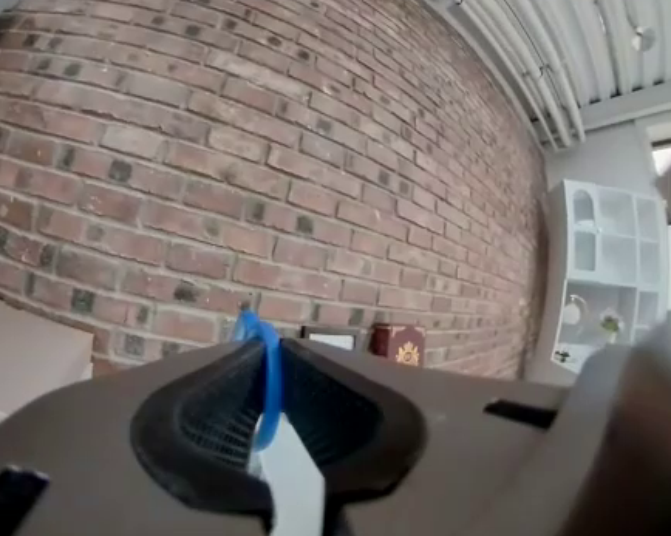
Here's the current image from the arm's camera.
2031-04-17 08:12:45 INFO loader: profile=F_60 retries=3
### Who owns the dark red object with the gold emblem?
The photo doesn't show who owns it, so I can't tell.

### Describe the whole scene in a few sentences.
A gripper with black, ridged fingers is in the foreground, with a blue loop and a white strip between its fingers. Behind it is a large brick wall, with a few items near its base. A pale shelving cabinet stands on the right beneath a white ceiling with pipes.

### Is pixel (x=469, y=147) less than 200 centimeters away from where the picture was taken?
Yes

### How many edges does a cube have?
Twelve edges

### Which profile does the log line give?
The log line gives the profile as F_60.

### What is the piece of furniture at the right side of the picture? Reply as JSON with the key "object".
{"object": "white shelving cabinet"}

### Please report the distance between the lens and the point at (x=272, y=377). In cm, please. Leave out the unit.
10.7

